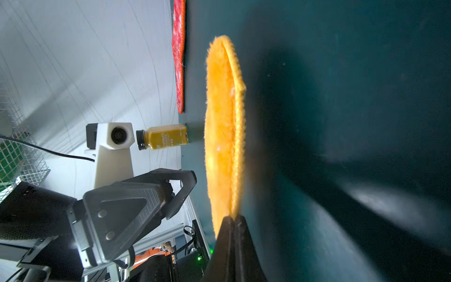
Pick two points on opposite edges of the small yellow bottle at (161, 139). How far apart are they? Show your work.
Actual span ≈ 4.5 cm
Edge pixels: (160, 126), (163, 147)
Span in the image = √((163 - 160)² + (147 - 126)²) = 21 px
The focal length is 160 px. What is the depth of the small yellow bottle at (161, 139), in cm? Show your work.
Distance from the camera = focal length × actual span / span in the image = 160 × 4.5 / 21 = 34.3 cm
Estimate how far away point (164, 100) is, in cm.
48.5
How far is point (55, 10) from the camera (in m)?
0.34
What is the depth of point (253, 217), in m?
0.15
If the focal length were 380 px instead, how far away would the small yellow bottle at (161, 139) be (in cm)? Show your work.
Distance from the camera = focal length × actual span / span in the image = 380 × 4.5 / 21 = 81.4 cm
